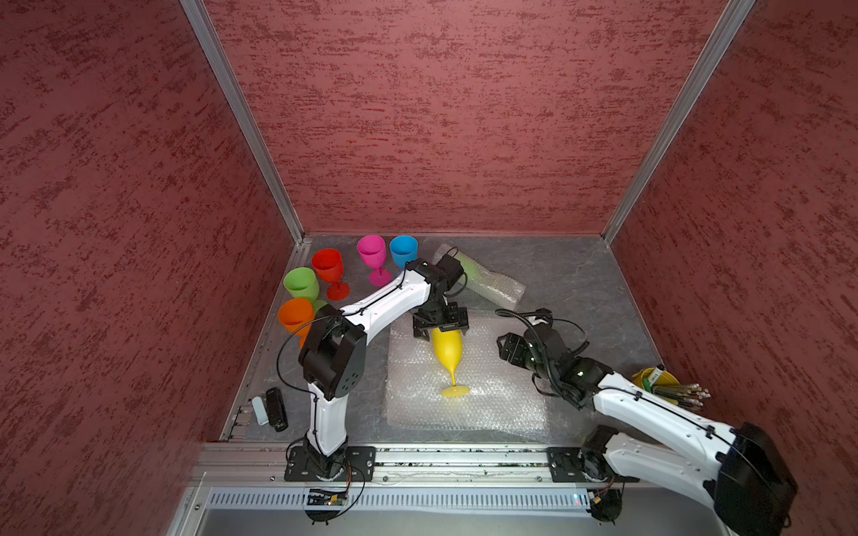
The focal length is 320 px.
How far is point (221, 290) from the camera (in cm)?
83.6
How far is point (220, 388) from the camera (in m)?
0.839
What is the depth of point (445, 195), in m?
1.115
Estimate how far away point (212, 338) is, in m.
0.794
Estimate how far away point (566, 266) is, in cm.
114.6
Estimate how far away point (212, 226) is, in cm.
80.2
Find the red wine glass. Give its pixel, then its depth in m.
(328, 265), 0.915 m
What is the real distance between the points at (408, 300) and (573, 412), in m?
0.565
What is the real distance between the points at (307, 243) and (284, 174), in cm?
27.7
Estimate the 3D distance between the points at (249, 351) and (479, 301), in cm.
72.4
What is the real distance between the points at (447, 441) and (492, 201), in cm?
75.7
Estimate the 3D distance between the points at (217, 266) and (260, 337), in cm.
30.3
